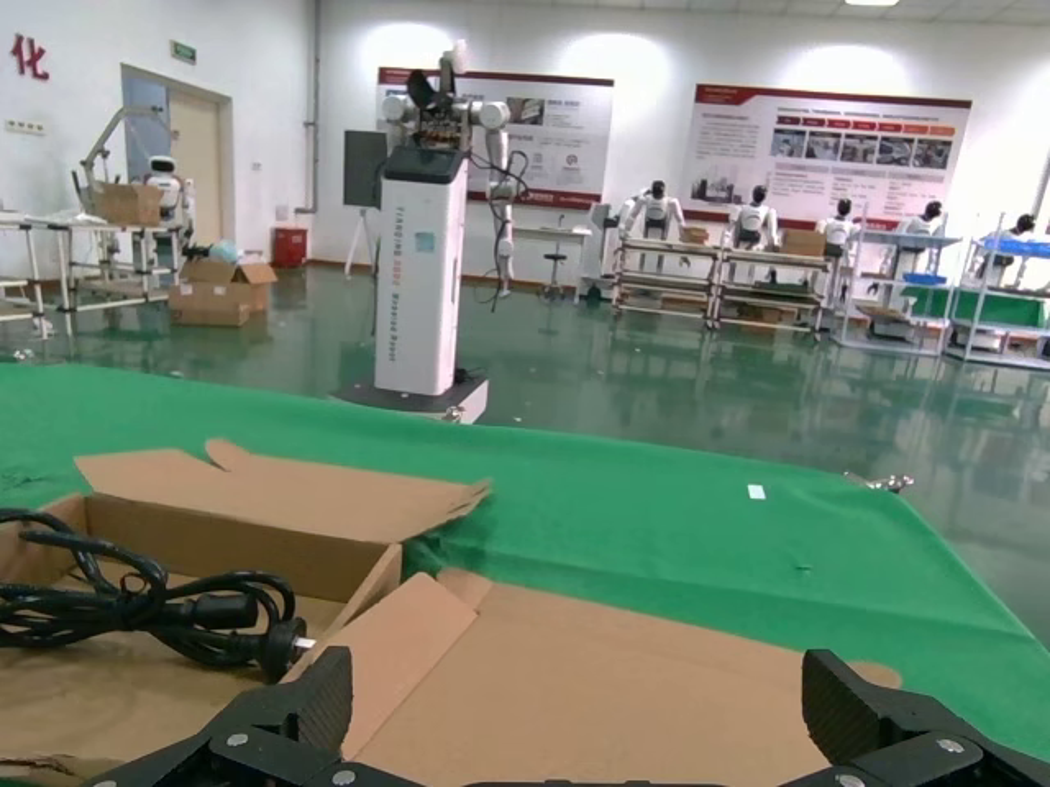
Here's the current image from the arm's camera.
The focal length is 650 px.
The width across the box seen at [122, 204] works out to 28cm.
